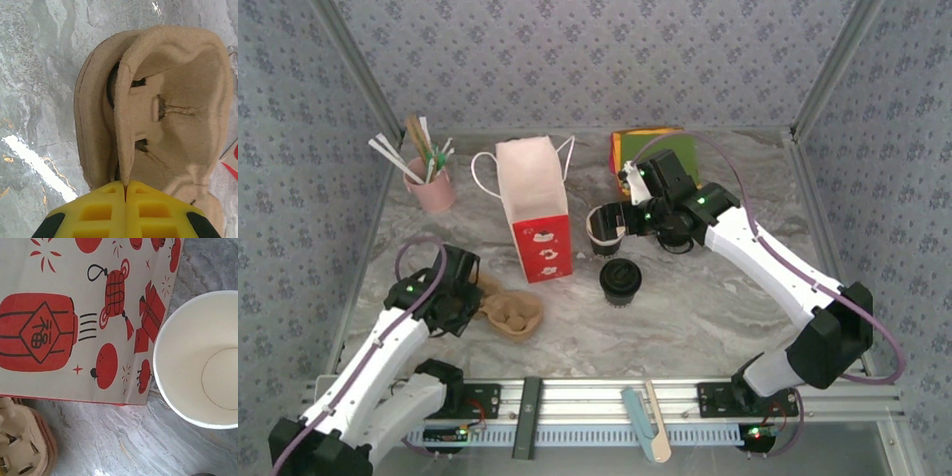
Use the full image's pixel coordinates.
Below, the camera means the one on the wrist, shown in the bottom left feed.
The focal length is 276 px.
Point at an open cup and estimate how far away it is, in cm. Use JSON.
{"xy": [225, 358], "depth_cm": 27.3}
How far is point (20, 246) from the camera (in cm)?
12.7
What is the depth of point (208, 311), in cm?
19.3
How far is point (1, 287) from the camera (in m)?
0.12
